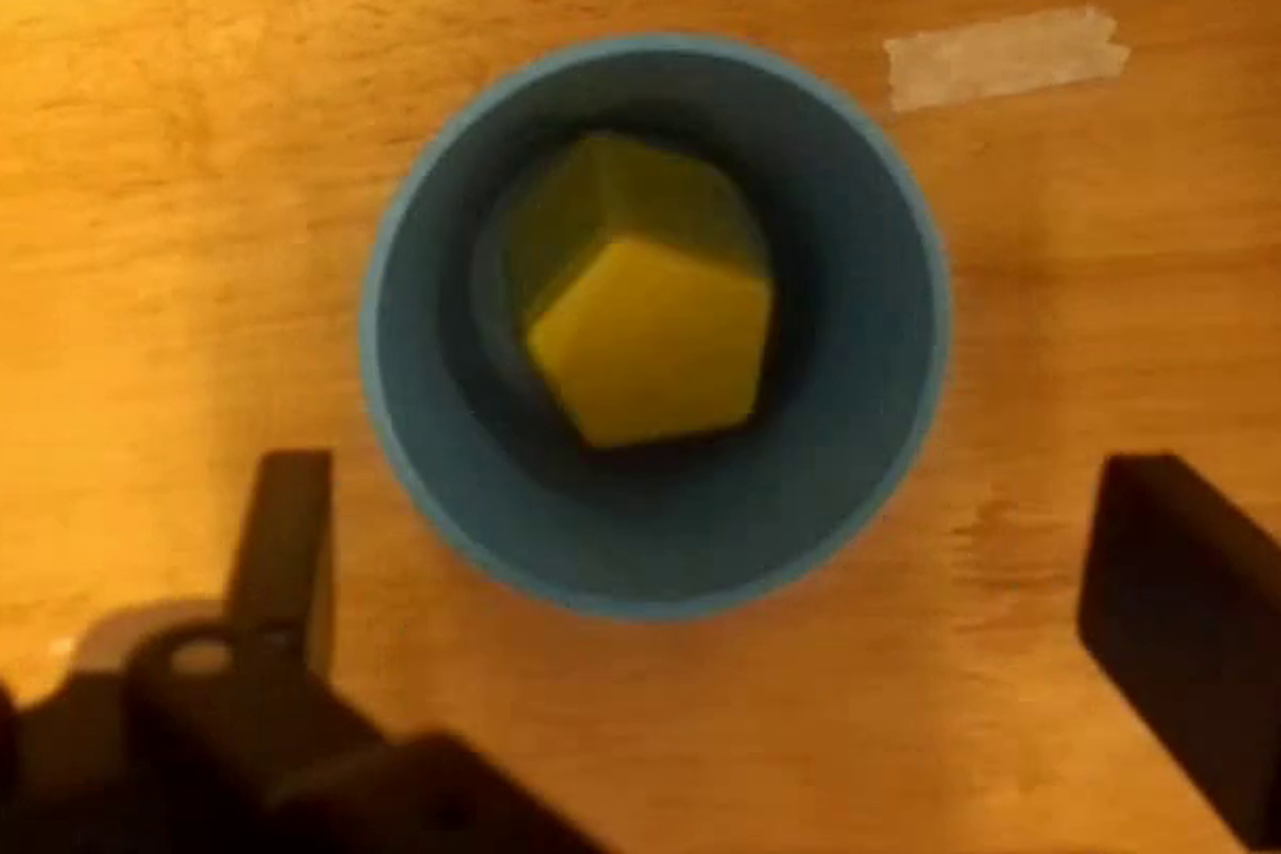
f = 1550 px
Question: Can you tell how far the yellow block is from the camera? A rough figure will do.
Answer: 0.22 m

Question: Ignore everything else; how wide is the yellow block? A rough figure will do.
Answer: 0.04 m

